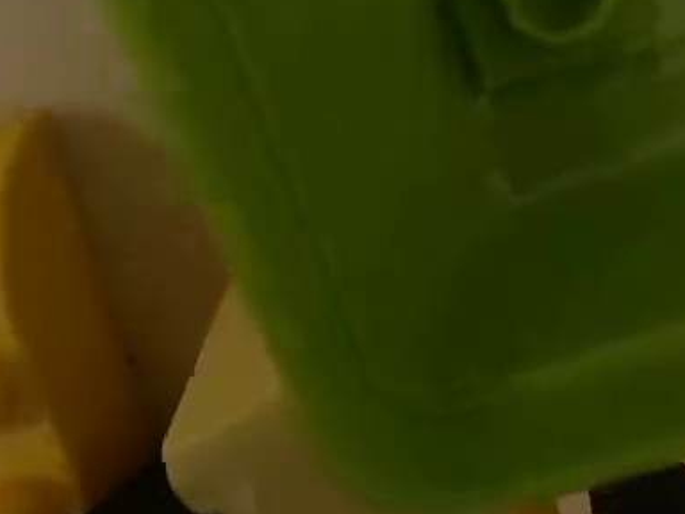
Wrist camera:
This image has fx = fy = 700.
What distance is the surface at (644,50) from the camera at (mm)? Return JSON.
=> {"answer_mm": 63}
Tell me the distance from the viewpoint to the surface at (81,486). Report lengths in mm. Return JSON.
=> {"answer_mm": 88}
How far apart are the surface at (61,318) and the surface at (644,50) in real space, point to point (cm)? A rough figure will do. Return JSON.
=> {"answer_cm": 7}
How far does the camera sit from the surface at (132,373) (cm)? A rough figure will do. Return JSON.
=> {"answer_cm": 10}
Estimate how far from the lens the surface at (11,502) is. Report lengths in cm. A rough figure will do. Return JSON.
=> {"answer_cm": 8}
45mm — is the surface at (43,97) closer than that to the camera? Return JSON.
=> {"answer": false}
